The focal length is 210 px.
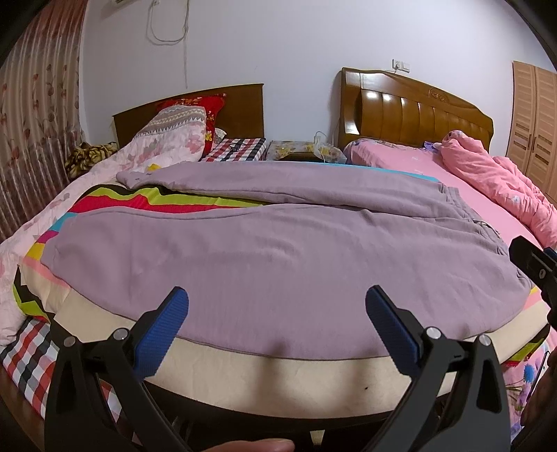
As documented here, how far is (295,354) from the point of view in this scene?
0.161m

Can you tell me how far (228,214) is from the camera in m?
0.335

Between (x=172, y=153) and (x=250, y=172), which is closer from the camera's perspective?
(x=250, y=172)

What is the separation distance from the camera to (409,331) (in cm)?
6.6

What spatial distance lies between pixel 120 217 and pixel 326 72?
1715 millimetres

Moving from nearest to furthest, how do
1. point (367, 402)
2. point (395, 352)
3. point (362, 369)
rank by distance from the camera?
point (395, 352)
point (367, 402)
point (362, 369)

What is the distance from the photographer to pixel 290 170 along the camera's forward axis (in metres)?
0.512

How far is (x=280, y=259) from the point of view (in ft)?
0.830

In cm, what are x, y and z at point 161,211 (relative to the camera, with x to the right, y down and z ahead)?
(-22.0, -3.2, 36.6)

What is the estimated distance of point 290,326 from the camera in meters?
0.182

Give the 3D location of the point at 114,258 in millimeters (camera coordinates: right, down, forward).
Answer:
(-247, 44, 255)

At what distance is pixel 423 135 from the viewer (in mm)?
1362

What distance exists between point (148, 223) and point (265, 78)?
159.7cm

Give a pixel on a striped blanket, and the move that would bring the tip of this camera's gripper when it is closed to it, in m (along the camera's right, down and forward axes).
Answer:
[167, 201], offset (-0.229, -0.091, 0.273)

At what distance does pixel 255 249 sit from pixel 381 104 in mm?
1652

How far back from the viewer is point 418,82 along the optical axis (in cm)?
120.1

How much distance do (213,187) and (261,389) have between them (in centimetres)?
37.1
